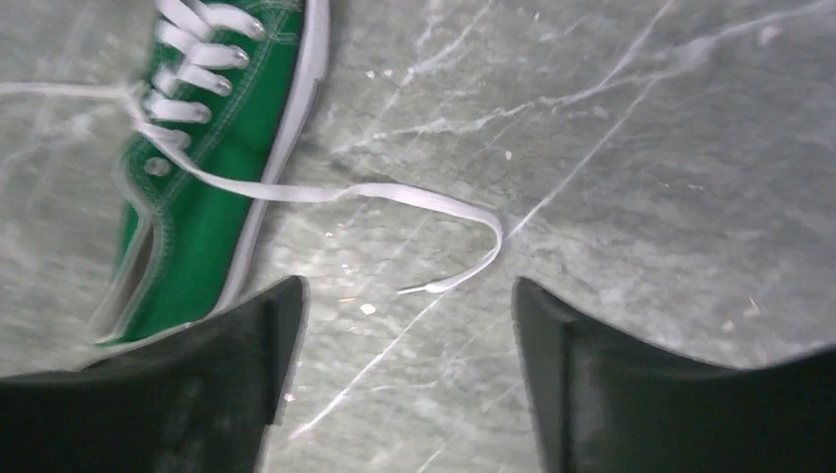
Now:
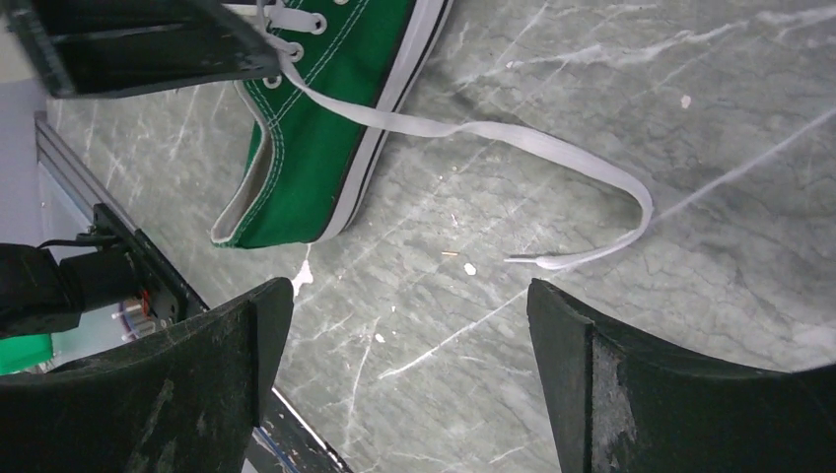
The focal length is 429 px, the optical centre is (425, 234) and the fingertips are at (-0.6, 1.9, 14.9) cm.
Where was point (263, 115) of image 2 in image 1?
[150, 201]
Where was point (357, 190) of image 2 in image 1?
[244, 259]
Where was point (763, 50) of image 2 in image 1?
[546, 120]
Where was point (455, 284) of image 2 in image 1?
[357, 325]
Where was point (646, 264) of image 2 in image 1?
[505, 272]
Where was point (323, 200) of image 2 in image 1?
[216, 274]
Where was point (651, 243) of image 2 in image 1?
[505, 257]
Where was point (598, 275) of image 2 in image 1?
[474, 288]
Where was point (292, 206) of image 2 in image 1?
[183, 286]
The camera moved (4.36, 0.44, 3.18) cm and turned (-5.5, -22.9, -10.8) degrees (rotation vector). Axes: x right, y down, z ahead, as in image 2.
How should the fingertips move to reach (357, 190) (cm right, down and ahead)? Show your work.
Match in image 1: (244, 259)
Lens distortion: small
Without the rotation = (244, 259) rotated by (5.5, 22.9, 10.8) degrees = (427, 201)
Shift in x = 427 − 357 = 70 px
Pixels from centre = 427 − 425 = 2 px
Depth = (focal length × move right − pixels from centre × move ahead) / shift = (429 × 4.36 − 2 × 3.18) / 70 = (1870.44 − 6.36) / 70 = 1864.08 / 70 = 26.6 cm
Right of the camera = (x − centre x) × depth / focal length = (357 − 425) × 26.6 / 429 = -4.2 cm
Down from the camera = (y − centre y) × depth / focal length = (190 − 234) × 26.6 / 429 = -2.7 cm
From the fingertips = (right, down, depth) − fingertips = (-4.2, -2.7, 26.6) − (-0.6, 1.9, 14.9) = (-3.6, -4.6, 11.7) cm
Would the fingertips close on that exact spot? no
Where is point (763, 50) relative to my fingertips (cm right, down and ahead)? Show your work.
Match in image 1: (546, 120)
Lens distortion: small
Without the rotation = (546, 120) rotated by (5.5, 22.9, 10.8) degrees = (808, 91)
Shift in x = 808 − 763 = 45 px
Pixels from centre = 808 − 425 = 383 px
Depth = (focal length × move right − pixels from centre × move ahead) / shift = (429 × 4.36 − 383 × 3.18) / 45 = (1870.44 − 1217.94) / 45 = 652.5 / 45 = 14.5 cm
Right of the camera ≈ 11.6 cm
Down from the camera ≈ -6.3 cm
From the fingertips = (right, down, depth) − fingertips = (11.6, -6.3, 14.5) − (-0.6, 1.9, 14.9) = (12.2, -8.2, -0.4) cm
Would the fingertips close on that exact spot? no
